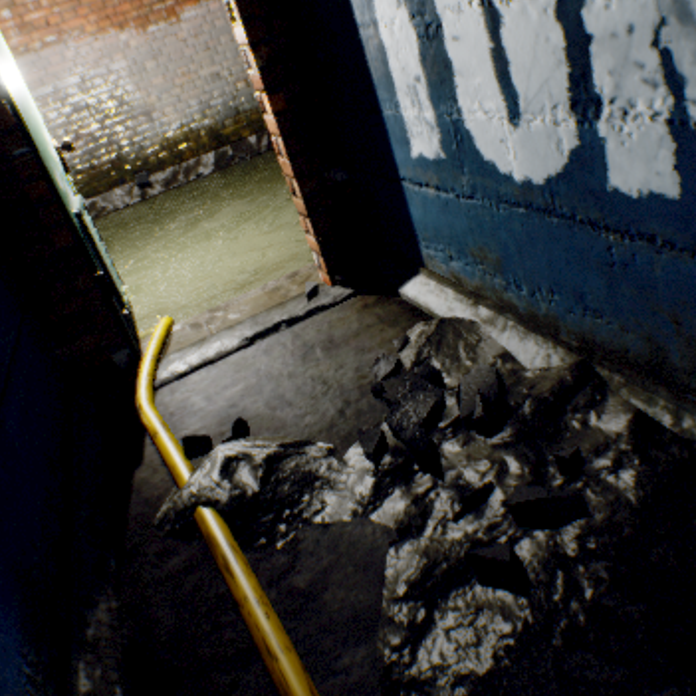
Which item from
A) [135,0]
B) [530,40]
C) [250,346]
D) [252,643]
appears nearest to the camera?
[530,40]

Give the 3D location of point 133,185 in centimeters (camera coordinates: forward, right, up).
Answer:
(725, -254, 195)

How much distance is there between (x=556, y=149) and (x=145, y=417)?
1.97 meters

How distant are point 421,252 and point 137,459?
1516 millimetres

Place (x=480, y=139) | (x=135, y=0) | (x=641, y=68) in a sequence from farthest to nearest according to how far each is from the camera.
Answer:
(x=135, y=0)
(x=480, y=139)
(x=641, y=68)

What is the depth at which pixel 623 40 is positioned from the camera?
1.35 meters

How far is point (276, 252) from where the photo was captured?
5.71m

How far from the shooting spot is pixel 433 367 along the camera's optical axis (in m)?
2.38

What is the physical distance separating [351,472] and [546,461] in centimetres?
61

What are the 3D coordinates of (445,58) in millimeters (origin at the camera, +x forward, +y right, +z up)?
(1989, 317, 955)

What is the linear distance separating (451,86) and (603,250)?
753 millimetres

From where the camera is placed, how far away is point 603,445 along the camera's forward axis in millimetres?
1856

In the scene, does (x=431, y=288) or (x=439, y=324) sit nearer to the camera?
(x=439, y=324)

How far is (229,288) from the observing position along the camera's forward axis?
4.91 meters

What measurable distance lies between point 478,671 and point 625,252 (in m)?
1.07

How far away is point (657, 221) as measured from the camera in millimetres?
1534

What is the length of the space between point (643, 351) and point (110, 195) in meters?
6.72

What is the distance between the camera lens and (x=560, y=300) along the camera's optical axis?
2.08m

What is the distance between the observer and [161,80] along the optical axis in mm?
7017

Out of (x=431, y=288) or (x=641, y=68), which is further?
(x=431, y=288)

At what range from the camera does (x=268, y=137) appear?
7650 millimetres

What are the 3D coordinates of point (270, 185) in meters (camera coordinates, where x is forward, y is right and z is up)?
(7.21, -0.91, 1.93)

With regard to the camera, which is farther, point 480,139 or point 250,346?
point 250,346
